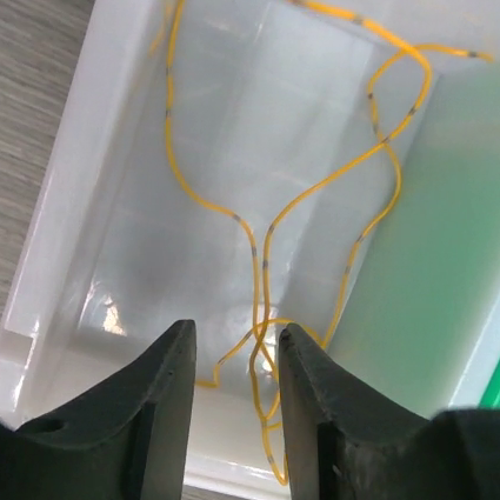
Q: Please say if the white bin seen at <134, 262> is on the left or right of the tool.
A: The white bin seen at <134, 262>? left.
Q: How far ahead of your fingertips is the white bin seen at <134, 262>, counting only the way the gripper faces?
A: 4.2 cm or so.
